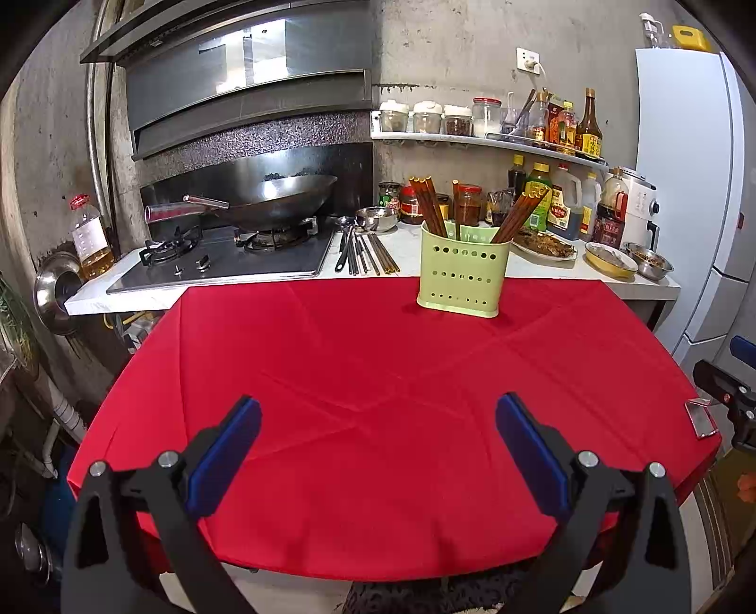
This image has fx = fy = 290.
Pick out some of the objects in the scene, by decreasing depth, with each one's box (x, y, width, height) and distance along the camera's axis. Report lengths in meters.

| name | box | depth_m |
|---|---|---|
| glass spice jar | [399, 186, 25, 39] | 0.859 |
| glass spice jar | [378, 182, 23, 38] | 0.835 |
| glass spice jar | [455, 183, 27, 43] | 0.825 |
| plastic oil bottle | [547, 162, 36, 78] | 0.799 |
| stainless steel bowl | [355, 207, 43, 25] | 0.785 |
| green labeled bottle | [524, 162, 29, 69] | 0.780 |
| black gas stove | [107, 218, 228, 75] | 0.724 |
| glass spice jar | [444, 105, 29, 31] | 0.664 |
| black wok | [145, 175, 192, 57] | 0.582 |
| green plastic utensil holder | [417, 222, 93, 96] | 0.439 |
| brown wooden chopsticks | [409, 177, 38, 61] | 0.337 |
| brown wooden chopsticks | [490, 186, 59, 57] | 0.308 |

